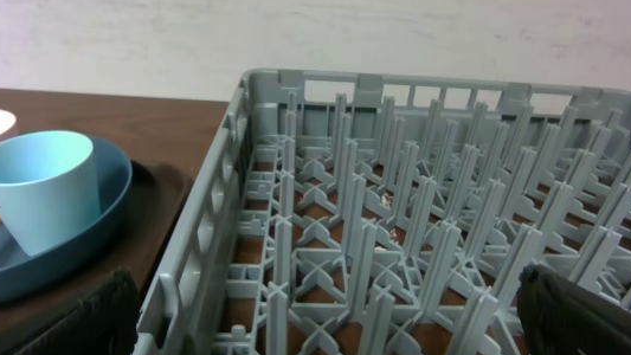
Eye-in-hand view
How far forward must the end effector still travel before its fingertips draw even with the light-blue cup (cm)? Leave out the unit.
15.8
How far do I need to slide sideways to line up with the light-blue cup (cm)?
left by 18.8
